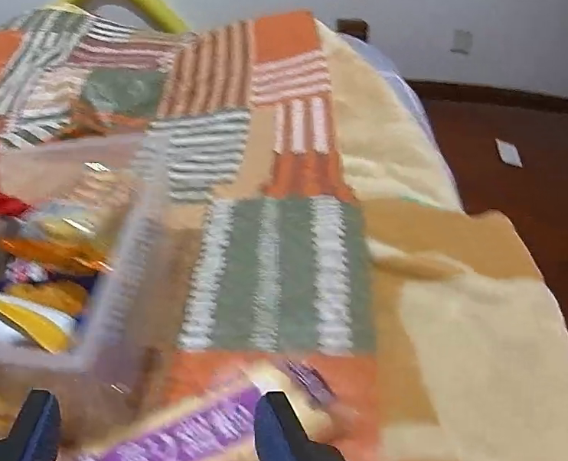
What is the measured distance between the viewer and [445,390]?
0.21 meters

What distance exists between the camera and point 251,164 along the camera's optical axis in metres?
0.47

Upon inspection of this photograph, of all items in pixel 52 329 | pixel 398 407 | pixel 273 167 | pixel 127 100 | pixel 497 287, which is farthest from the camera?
pixel 127 100

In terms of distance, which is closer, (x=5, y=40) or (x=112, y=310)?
(x=112, y=310)

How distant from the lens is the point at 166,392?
8.19 inches

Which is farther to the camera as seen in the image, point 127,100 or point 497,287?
point 127,100

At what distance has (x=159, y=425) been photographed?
0.560 feet

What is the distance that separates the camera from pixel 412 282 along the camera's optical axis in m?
0.27

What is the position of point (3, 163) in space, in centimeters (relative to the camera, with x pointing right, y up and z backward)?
(-17.2, 4.7, -25.8)

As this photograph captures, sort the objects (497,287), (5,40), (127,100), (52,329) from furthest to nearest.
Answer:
(5,40) → (127,100) → (497,287) → (52,329)

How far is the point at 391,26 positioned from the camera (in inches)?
62.64

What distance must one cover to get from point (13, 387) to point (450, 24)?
1833mm

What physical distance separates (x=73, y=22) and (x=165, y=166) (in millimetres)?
718

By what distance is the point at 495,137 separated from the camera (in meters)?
1.60

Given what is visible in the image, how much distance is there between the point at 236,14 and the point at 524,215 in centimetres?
110.6

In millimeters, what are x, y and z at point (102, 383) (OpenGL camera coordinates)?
(-65, -56, -158)

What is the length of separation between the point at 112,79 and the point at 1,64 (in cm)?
25.4

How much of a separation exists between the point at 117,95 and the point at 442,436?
1.821ft

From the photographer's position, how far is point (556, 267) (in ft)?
3.74

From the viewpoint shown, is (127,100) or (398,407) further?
(127,100)

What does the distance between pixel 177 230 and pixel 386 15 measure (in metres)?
1.55

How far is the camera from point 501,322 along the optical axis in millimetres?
251

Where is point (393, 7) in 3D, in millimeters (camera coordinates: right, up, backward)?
(431, 792, -1540)
